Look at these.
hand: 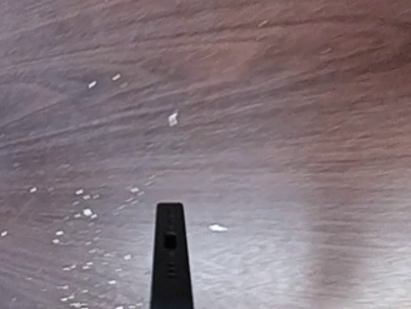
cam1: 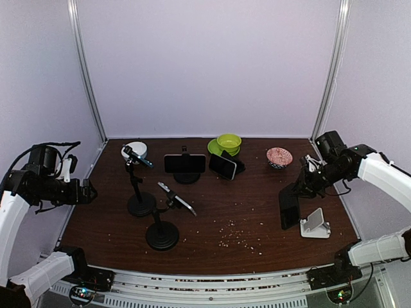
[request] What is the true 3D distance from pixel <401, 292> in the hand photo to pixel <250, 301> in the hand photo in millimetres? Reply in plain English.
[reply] Around 89mm, point to point.
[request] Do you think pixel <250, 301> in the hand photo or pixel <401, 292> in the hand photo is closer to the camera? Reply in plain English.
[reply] Pixel <401, 292> in the hand photo, I think.
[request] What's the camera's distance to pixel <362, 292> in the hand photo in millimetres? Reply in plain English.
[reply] That's 207mm.
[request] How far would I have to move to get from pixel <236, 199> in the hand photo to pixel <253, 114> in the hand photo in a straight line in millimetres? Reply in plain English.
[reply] About 48mm.
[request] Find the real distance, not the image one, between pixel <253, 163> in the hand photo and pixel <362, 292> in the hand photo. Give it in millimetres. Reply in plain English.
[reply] Approximately 92mm.
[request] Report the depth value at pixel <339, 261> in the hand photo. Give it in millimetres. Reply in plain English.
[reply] Depth: 211mm.
